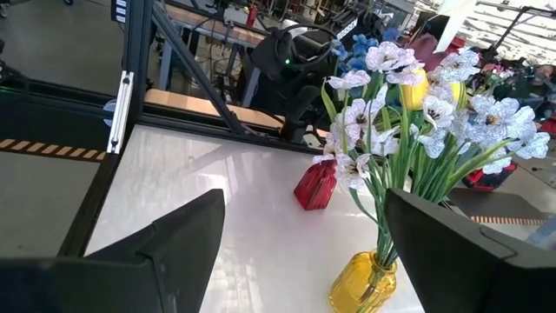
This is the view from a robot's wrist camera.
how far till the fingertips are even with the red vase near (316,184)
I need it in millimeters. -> 367 millimeters
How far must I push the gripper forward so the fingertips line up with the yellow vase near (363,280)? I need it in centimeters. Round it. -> 17 centimeters
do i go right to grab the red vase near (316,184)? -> Yes
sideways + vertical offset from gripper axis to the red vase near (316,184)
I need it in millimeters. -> Right by 60 millimeters; down by 176 millimeters
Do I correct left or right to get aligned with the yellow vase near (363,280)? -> Right
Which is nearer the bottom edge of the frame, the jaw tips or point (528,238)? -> Point (528,238)
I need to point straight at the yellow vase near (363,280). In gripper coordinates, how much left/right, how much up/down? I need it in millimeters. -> Right by 94 millimeters; down by 208 millimeters
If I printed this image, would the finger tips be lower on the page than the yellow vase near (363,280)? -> No
